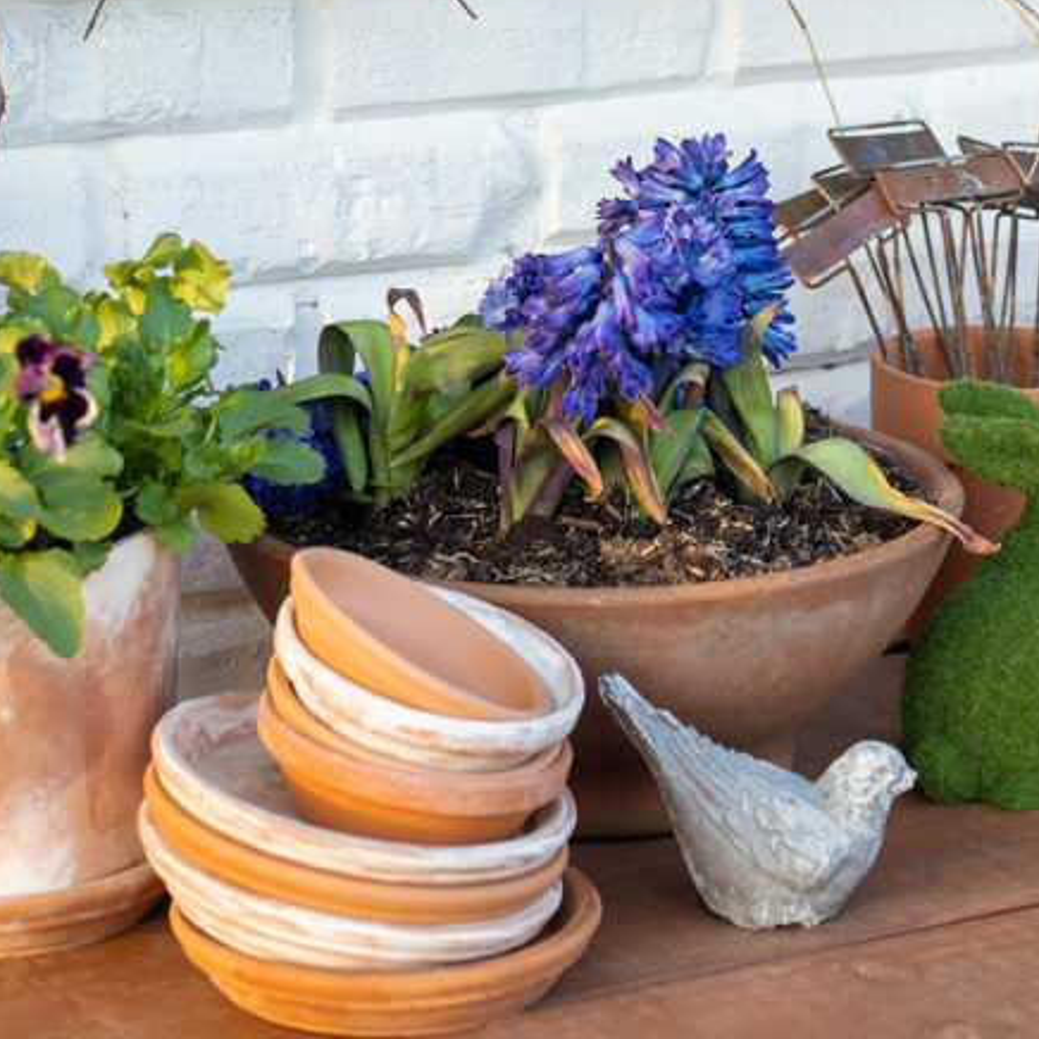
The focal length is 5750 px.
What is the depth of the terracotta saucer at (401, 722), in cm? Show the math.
Edge pixels: (283, 675), (581, 675)
True size ≈ 11.0 cm
Apparent size = 581 - 283 = 298 px
Distance from the camera = focal length × true size / apparent size = 5750 × 11.0 / 298 = 212.2 cm
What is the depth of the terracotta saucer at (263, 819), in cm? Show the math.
Edge pixels: (152, 736), (552, 862)
True size ≈ 15.6 cm
Apparent size = √((552 - 152)² + (862 - 736)²) = 419 px
Distance from the camera = focal length × true size / apparent size = 5750 × 15.6 / 419 = 214.1 cm
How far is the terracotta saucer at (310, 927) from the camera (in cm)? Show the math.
Edge pixels: (142, 843), (556, 914)
True size ≈ 15.4 cm
Apparent size = √((556 - 142)² + (914 - 843)²) = 420 px
Distance from the camera = focal length × true size / apparent size = 5750 × 15.4 / 420 = 210.8 cm
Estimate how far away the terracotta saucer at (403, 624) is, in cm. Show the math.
Edge pixels: (291, 577), (549, 707)
True size ≈ 10.8 cm
Apparent size = √((549 - 291)² + (707 - 577)²) = 289 px
Distance from the camera = focal length × true size / apparent size = 5750 × 10.8 / 289 = 214.9 cm
